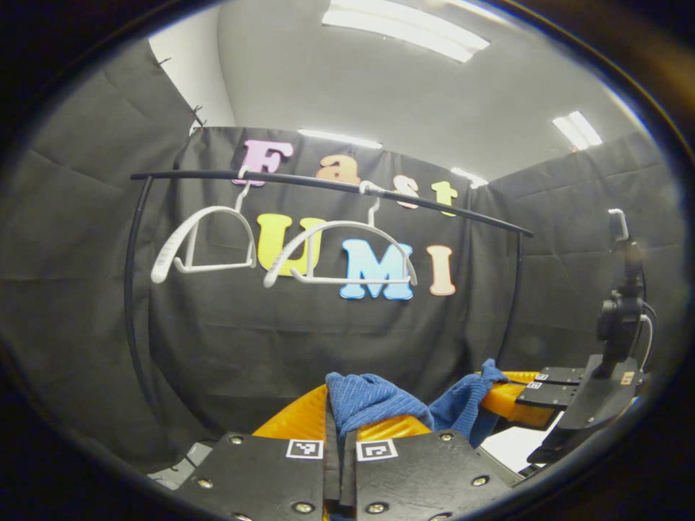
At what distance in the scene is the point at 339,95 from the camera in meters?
1.86

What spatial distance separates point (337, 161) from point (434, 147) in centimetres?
192.4

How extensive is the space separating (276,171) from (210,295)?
750 mm

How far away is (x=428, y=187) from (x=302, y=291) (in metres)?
0.89

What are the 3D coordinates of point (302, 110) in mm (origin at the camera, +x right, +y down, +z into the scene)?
(-503, -2008, 2144)

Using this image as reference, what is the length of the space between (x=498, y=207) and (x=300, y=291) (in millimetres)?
1284

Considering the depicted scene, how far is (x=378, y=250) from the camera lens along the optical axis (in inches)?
42.94

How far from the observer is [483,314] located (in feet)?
3.33

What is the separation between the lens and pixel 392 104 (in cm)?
186.4

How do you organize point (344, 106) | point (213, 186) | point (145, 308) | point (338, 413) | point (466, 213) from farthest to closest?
point (344, 106) > point (213, 186) > point (145, 308) > point (466, 213) > point (338, 413)

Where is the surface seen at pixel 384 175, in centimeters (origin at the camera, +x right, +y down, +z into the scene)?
(19.7, -50.3, 112.3)

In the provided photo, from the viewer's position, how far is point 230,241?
92.2 centimetres

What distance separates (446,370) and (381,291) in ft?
2.12

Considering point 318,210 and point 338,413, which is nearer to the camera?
point 338,413

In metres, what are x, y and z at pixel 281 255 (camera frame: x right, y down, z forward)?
(-0.068, -0.006, 0.234)

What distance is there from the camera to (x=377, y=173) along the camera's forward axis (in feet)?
3.74

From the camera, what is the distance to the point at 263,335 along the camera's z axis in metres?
0.86

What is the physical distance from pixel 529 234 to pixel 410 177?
79.6 centimetres

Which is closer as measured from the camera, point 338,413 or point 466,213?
point 338,413

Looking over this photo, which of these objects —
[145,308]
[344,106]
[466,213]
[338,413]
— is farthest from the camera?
[344,106]

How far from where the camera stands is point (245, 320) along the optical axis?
853 millimetres

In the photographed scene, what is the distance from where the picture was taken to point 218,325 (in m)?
0.81

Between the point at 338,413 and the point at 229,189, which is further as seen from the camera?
the point at 229,189
